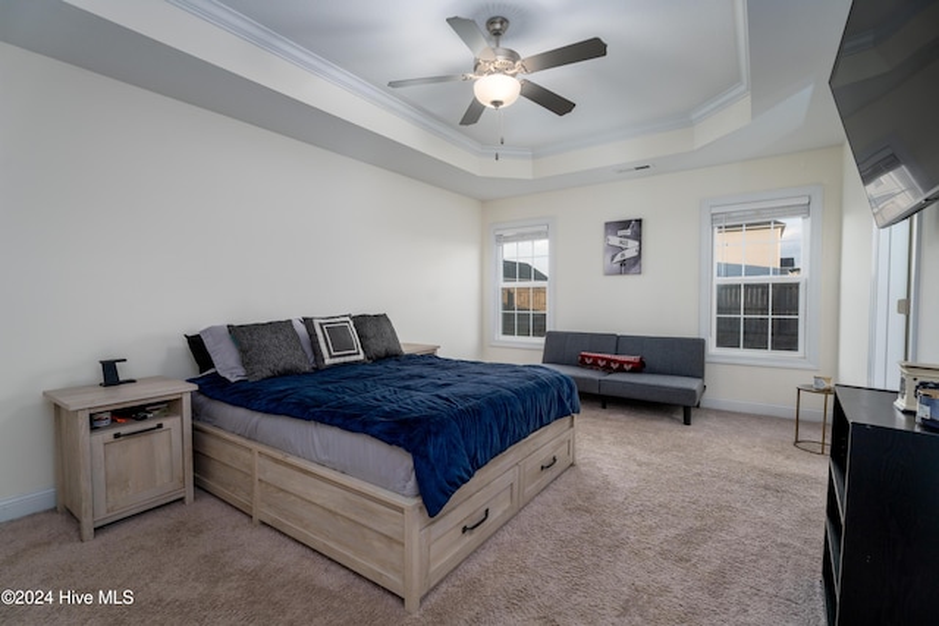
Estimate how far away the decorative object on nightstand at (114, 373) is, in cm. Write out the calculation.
Edge pixels: (102, 380), (136, 380)
Actual span ≈ 19.5 cm
Span in the image = 136 - 102 = 34 px
Focal length ≈ 420 px
Depth = focal length · actual span / span in the image = 420 · 19.5 / 34 = 240.9 cm
